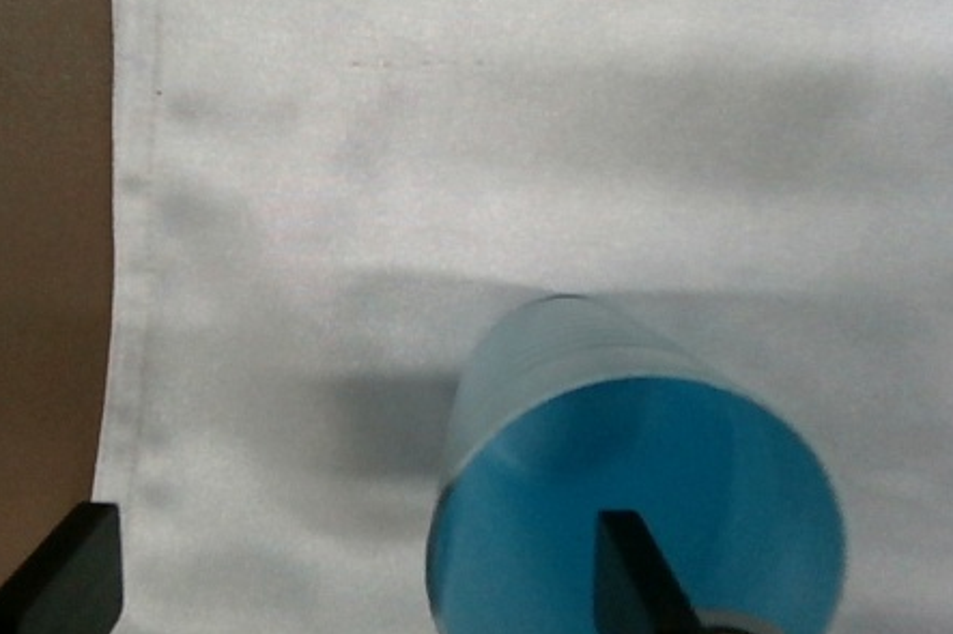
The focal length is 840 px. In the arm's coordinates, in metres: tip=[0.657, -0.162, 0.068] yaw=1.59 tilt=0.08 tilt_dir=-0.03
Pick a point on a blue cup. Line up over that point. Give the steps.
Blue cup: pixel (584, 418)
Spot straight below the gripper: (374, 422)
Gap right in the picture ≈ 0.056 m
Gap up in the picture ≈ 0.001 m
Picture right, in the arm's axes = (cos(yaw), sin(yaw)) = (cos(1.59), sin(1.59)) = (-0.019, 1.000)
Picture up, in the arm's axes = (-sin(yaw), cos(yaw)) = (-1.000, -0.019)
Move = gap right × picture right + gap up × picture up = 0.056 × (-0.019, 1.000) + 0.001 × (-1.000, -0.019) = (-0.002, 0.056) m
New position = tip + move = (0.657, -0.162) + (-0.002, 0.056) = (0.655, -0.106) m
Distance to move = √((-0.002)² + 0.056²) = 0.056 m
Already lined up (within 0.02 m)? 0.056 ≥ 0.02, so no
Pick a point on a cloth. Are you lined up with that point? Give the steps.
Cloth: pixel (685, 16)
Spot straight below the gripper: (374, 422)
Gap right in the picture ≈ 0.081 m
Gap up in the picture ≈ 0.106 m
Picture right, in the arm's axes = (cos(yaw), sin(yaw)) = (cos(1.59), sin(1.59)) = (-0.019, 1.000)
Picture up, in the arm's axes = (-sin(yaw), cos(yaw)) = (-1.000, -0.019)
Move = gap right × picture right + gap up × picture up = 0.081 × (-0.019, 1.000) + 0.106 × (-1.000, -0.019) = (-0.108, 0.079) m
New position = tip + move = (0.657, -0.162) + (-0.108, 0.079) = (0.549, -0.083) m
Distance to move = √((-0.108)² + 0.079²) = 0.134 m
Lined up (within 0.02 m)? 0.134 ≥ 0.02, so no
